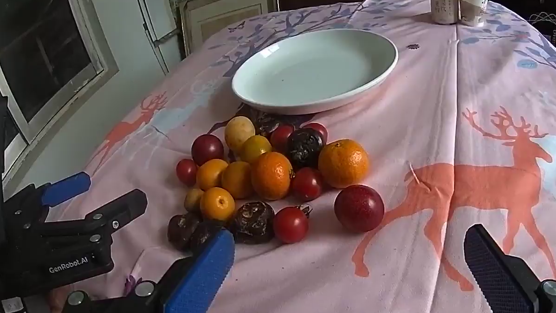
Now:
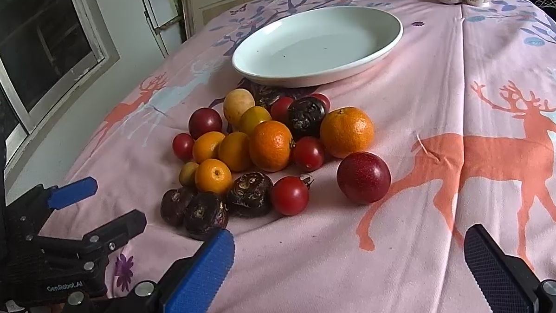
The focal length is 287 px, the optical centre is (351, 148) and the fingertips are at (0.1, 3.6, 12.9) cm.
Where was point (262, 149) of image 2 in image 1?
[264, 179]
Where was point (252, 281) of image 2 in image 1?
[256, 304]
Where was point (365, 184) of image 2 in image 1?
[361, 214]
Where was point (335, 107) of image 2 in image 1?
[332, 138]
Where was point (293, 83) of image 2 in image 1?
[291, 111]
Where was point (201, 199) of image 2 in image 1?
[207, 226]
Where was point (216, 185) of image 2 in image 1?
[221, 213]
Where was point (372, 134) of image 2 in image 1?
[368, 165]
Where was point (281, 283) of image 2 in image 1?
[283, 306]
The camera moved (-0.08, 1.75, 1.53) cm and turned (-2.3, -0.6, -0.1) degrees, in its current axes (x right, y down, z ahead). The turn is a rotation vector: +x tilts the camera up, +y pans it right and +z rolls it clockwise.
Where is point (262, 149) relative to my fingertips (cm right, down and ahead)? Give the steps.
In image 1: (264, 179)
Lens distortion: too large to triangulate
Depth by eye ≈ 23.6 cm
Right of the camera ≈ -7.5 cm
Down from the camera ≈ 0.1 cm
Offset = (right, down, depth) − fingertips = (-7.5, 0.1, 23.6) − (0.1, 3.6, 12.9) = (-7.6, -3.5, 10.7) cm
Is that point where the fingertips would close? no
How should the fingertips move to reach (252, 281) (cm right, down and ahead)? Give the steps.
In image 1: (256, 304)
Lens distortion: too large to triangulate
Depth by eye ≈ 16.9 cm
Right of the camera ≈ -6.6 cm
Down from the camera ≈ 8.9 cm
Offset = (right, down, depth) − fingertips = (-6.6, 8.9, 16.9) − (0.1, 3.6, 12.9) = (-6.7, 5.3, 4.0) cm
Is that point where the fingertips would close? no
